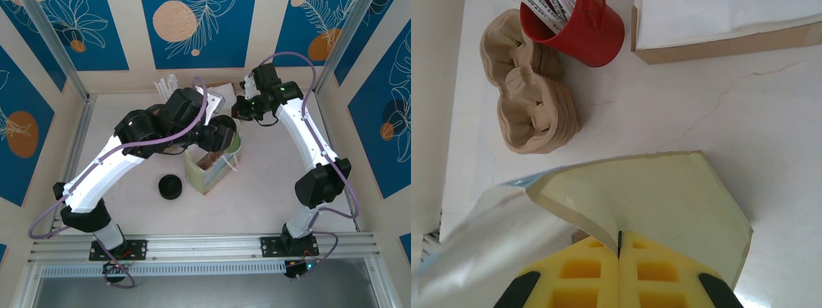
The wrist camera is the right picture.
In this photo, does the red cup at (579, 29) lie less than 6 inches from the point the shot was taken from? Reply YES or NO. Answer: NO.
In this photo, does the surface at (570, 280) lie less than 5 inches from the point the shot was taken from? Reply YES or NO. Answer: YES.
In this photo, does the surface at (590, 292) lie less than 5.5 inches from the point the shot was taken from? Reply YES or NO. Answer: YES.
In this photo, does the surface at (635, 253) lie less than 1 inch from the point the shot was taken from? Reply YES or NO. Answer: NO.
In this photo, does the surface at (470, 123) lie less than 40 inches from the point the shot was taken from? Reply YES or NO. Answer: YES.
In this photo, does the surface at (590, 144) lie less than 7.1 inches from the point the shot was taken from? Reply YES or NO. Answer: NO.
